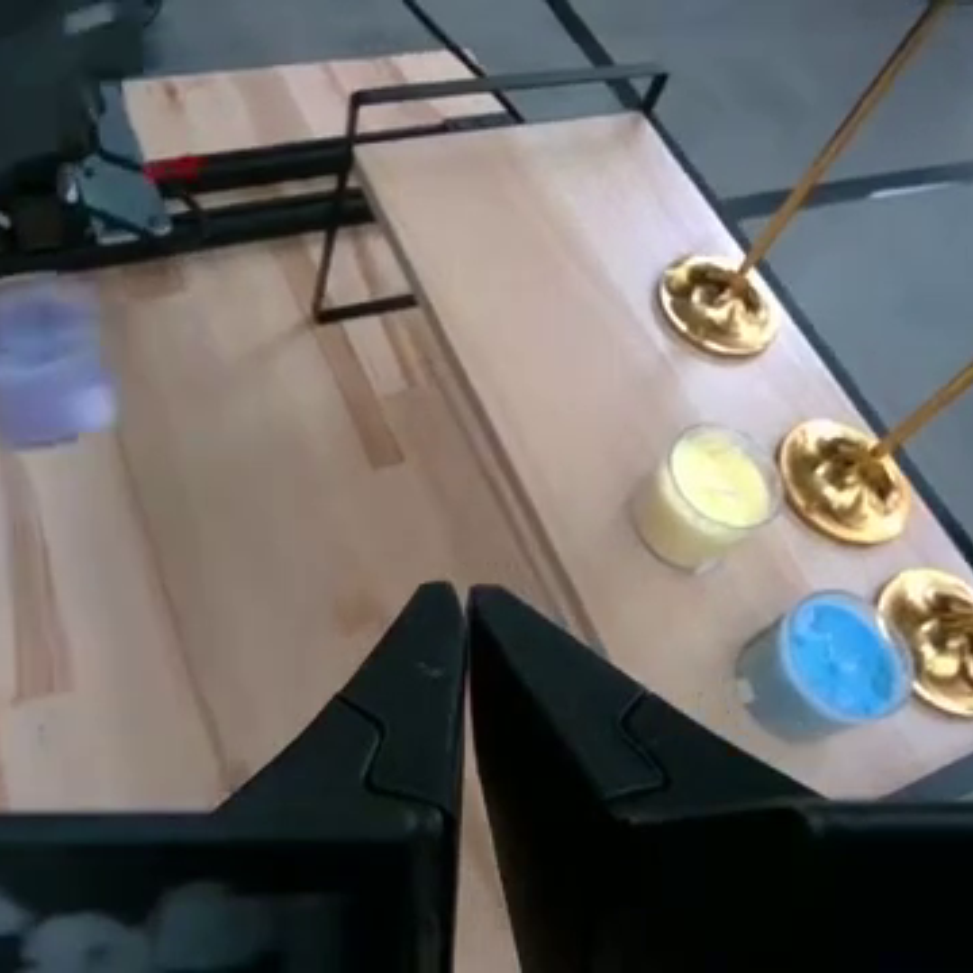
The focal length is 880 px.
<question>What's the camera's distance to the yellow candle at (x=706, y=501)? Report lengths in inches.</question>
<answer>~14.3 in</answer>
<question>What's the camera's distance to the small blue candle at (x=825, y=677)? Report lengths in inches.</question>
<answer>~13.2 in</answer>
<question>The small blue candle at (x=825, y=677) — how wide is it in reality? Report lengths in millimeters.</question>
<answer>~61 mm</answer>
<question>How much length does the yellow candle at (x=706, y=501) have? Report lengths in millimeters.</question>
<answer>~63 mm</answer>
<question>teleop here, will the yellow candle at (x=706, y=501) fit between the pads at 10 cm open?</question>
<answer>Yes</answer>
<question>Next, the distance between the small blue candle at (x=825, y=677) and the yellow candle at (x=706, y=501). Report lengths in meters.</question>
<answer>~0.081 m</answer>
